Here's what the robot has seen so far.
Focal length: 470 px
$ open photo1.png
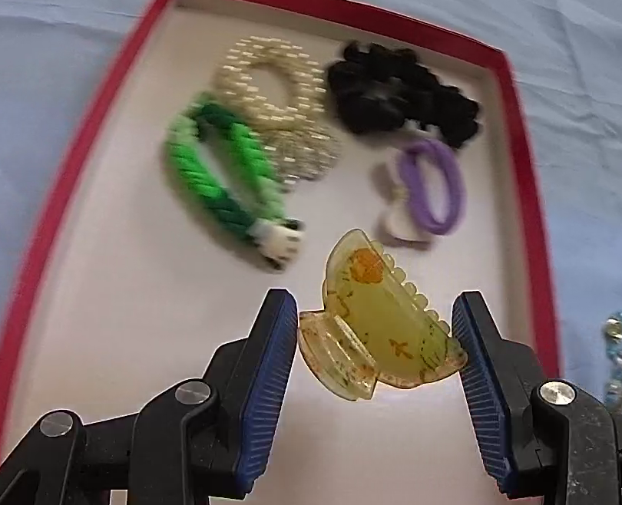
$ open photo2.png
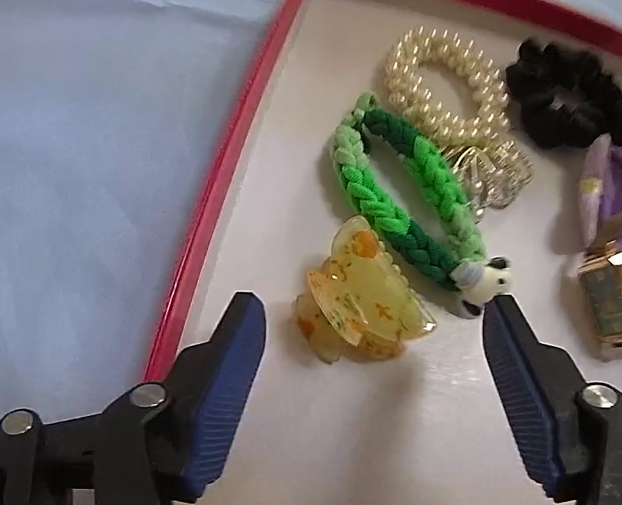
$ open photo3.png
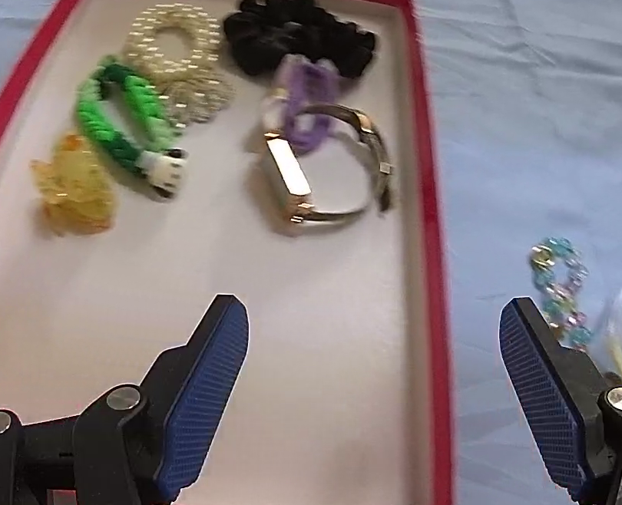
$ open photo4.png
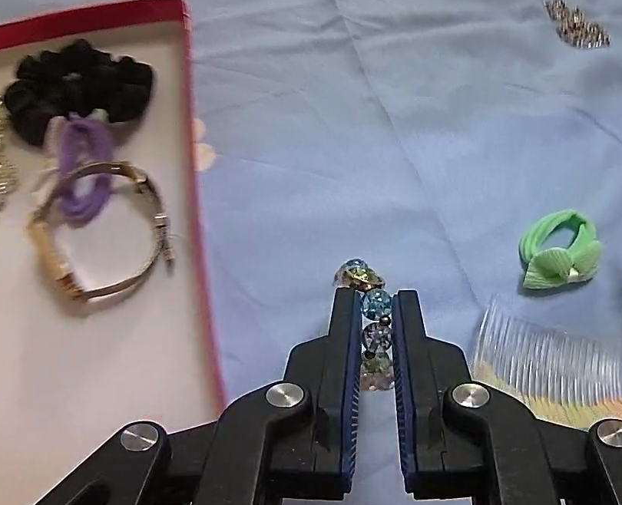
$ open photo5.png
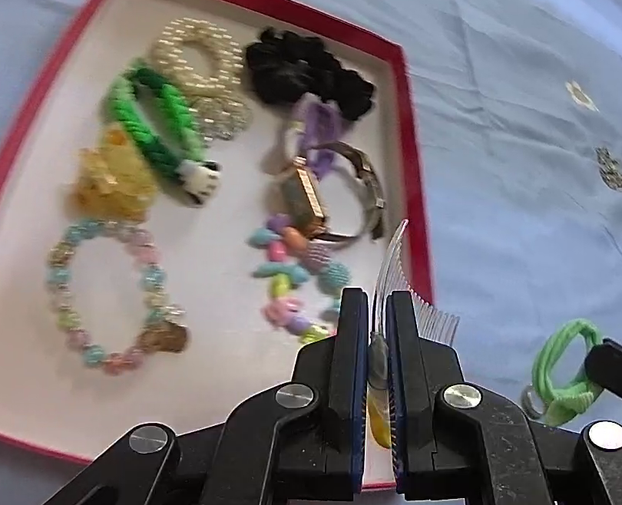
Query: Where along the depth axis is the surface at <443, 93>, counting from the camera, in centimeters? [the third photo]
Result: 26.1
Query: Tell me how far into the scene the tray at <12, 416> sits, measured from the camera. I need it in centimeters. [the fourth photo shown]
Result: 16.4
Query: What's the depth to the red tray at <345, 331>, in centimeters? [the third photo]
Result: 19.7
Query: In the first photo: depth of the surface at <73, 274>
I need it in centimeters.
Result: 18.1
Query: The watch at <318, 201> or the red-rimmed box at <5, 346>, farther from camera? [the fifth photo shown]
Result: watch
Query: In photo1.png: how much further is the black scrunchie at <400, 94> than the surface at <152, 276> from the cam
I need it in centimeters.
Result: 4.6
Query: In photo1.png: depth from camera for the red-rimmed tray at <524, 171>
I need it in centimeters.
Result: 22.8
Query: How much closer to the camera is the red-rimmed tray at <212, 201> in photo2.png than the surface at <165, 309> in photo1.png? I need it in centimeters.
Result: 3.9
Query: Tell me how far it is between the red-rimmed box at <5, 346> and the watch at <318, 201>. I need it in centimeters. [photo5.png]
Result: 16.5
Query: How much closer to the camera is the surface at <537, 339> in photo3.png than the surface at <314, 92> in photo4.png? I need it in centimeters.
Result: 15.1
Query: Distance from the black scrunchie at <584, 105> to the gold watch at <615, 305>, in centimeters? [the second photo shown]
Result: 9.3
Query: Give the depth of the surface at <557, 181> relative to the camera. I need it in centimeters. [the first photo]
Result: 26.3
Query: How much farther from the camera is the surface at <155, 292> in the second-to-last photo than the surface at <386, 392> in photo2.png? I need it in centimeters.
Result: 4.2
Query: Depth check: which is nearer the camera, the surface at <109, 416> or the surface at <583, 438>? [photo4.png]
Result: surface at <583, 438>
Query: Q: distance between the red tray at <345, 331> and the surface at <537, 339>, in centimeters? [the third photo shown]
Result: 10.9
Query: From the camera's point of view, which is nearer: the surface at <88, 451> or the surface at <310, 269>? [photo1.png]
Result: surface at <88, 451>
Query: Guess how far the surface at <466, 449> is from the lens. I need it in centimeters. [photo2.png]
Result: 14.4
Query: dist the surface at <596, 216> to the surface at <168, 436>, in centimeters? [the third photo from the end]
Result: 25.5
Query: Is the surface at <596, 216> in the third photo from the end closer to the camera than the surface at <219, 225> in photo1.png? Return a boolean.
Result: false
